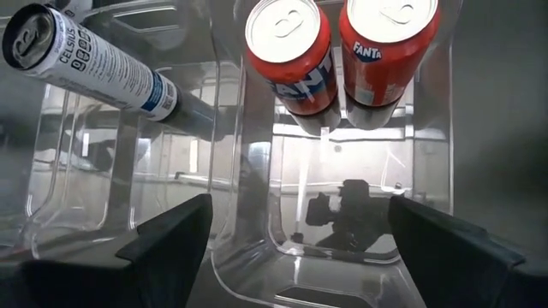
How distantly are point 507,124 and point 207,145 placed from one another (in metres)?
0.314

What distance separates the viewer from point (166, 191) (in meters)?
0.347

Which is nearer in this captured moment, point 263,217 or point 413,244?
point 413,244

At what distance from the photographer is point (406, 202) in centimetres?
9.8

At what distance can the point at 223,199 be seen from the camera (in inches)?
12.83

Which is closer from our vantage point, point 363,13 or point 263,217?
point 363,13

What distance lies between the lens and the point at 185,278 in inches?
3.23

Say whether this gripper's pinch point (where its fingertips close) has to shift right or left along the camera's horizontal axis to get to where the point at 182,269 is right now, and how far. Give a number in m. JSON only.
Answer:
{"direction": "left", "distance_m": 0.037}

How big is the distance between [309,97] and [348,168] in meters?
0.093

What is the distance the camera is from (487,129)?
0.264 metres

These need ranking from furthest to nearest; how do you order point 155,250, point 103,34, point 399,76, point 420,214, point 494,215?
point 103,34
point 494,215
point 399,76
point 420,214
point 155,250

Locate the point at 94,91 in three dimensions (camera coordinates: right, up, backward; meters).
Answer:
(-0.164, 0.059, -0.251)

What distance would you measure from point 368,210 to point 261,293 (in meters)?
0.139

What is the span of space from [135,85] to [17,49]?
0.295 feet

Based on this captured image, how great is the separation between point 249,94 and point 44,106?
0.336 m

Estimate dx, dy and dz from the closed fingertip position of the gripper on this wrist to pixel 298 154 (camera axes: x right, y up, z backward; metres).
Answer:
(0.016, 0.020, -0.200)

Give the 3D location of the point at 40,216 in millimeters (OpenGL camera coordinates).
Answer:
(-339, -89, -396)

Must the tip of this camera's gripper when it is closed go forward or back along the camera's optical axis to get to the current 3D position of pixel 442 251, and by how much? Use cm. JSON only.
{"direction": "back", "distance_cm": 3.2}

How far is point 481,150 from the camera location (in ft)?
0.863

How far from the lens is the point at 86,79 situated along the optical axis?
0.236 m

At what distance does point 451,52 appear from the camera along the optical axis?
0.281m

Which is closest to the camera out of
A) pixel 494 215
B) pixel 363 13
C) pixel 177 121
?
pixel 363 13

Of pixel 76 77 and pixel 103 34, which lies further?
pixel 103 34

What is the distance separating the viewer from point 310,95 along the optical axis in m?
0.248

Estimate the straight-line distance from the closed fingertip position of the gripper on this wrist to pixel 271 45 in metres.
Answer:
0.132

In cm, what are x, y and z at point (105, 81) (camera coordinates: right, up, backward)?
(-15.4, 6.7, -25.1)

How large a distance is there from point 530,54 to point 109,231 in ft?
1.680
